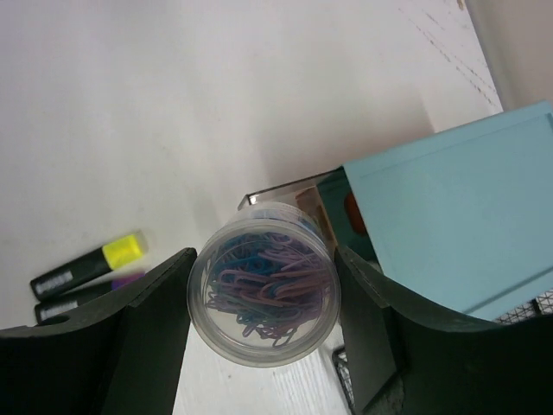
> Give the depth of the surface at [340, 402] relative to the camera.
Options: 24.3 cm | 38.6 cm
38.6 cm
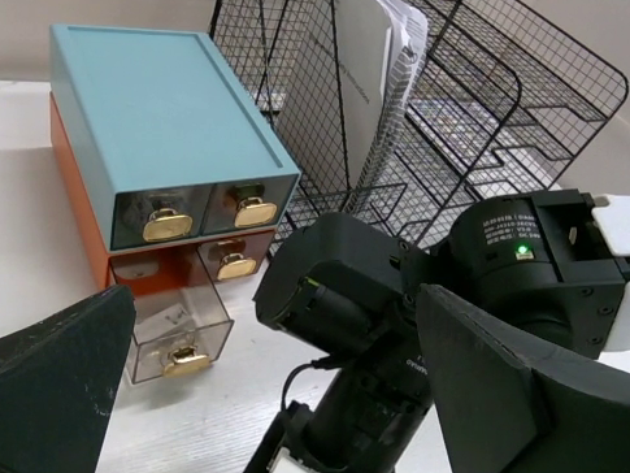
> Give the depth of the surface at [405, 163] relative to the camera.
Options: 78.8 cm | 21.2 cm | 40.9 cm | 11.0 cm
78.8 cm
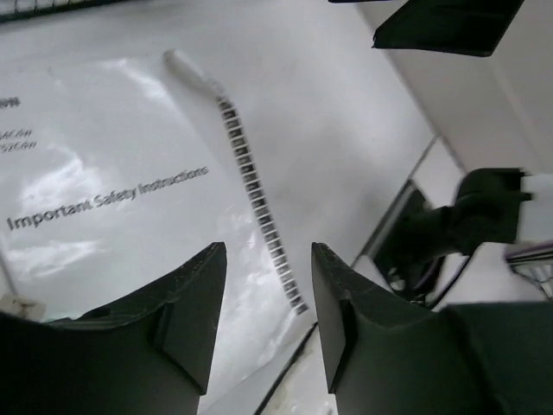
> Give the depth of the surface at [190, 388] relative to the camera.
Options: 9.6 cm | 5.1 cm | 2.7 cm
9.6 cm
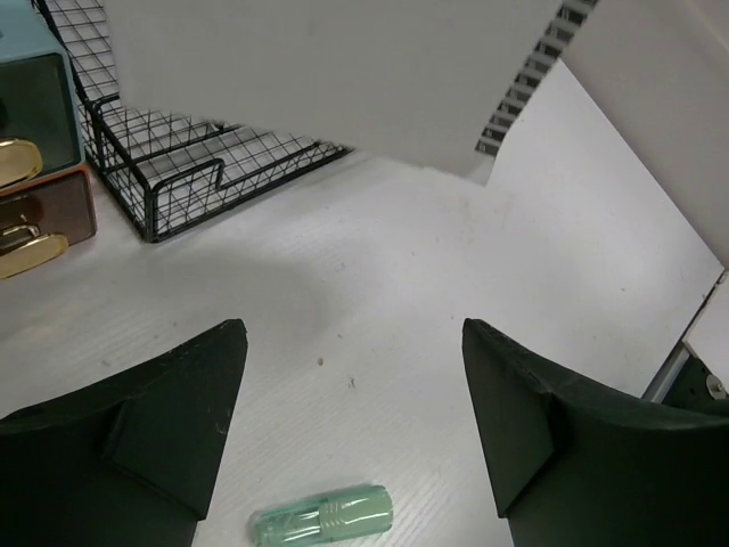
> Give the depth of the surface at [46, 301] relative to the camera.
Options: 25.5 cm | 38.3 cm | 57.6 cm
25.5 cm
